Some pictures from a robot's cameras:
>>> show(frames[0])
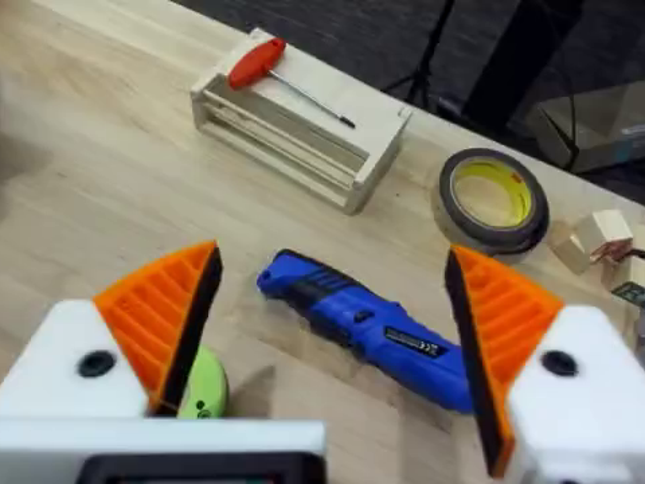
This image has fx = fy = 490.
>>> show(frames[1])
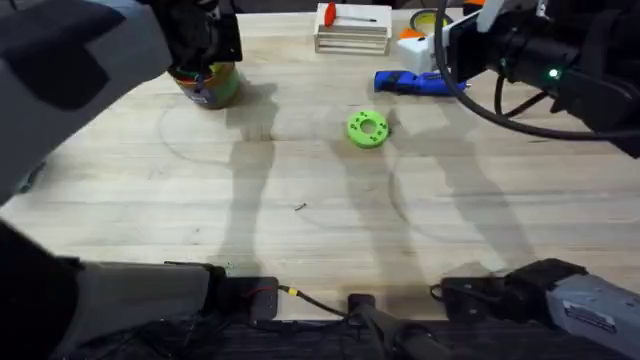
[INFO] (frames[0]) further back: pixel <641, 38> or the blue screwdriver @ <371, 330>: pixel <641, 38>
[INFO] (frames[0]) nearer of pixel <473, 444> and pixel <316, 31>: pixel <473, 444>
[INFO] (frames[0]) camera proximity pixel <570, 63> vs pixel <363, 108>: pixel <363, 108>
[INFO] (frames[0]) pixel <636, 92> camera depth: 1.777 meters
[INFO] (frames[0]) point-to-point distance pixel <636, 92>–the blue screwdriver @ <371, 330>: 1.878 meters
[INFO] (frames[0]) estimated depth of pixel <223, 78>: 0.461 meters
